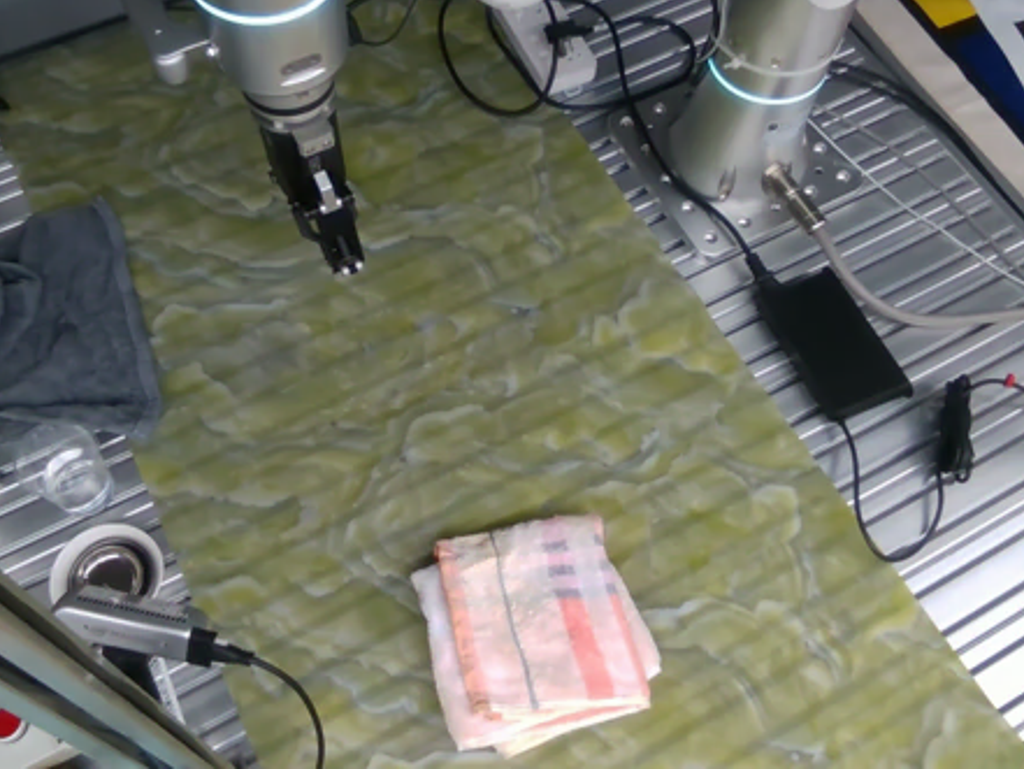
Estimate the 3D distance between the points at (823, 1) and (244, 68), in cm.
53.6
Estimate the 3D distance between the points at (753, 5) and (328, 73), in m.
0.456
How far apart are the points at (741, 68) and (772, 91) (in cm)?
3.9
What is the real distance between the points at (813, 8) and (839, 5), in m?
0.027
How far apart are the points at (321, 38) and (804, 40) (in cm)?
50.6
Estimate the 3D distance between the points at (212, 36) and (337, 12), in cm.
8.5
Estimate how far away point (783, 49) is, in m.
1.017
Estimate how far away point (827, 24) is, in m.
0.992
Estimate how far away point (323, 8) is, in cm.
69.9
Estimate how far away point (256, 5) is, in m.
0.666
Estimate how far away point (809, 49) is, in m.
1.017
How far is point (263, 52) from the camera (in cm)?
70.5
